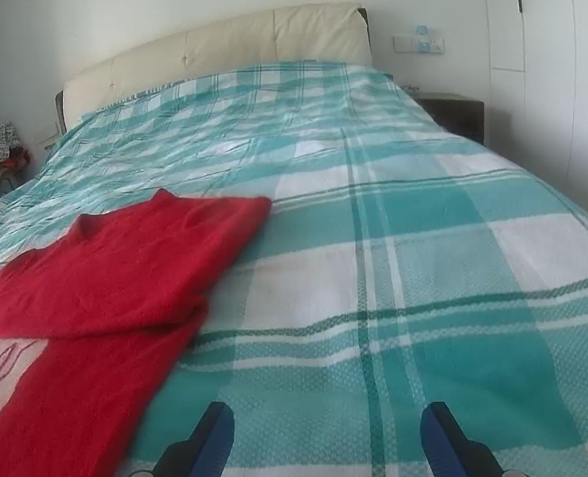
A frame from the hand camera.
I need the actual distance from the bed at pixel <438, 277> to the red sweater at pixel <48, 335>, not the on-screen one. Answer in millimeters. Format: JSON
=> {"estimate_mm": 293}
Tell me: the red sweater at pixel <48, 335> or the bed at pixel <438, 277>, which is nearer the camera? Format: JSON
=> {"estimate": "bed"}
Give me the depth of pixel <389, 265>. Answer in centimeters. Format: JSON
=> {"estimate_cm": 22.2}
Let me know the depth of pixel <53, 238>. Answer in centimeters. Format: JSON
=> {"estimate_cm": 45.5}
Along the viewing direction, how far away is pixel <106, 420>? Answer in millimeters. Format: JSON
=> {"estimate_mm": 148}
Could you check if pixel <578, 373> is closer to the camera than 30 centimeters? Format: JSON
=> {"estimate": true}
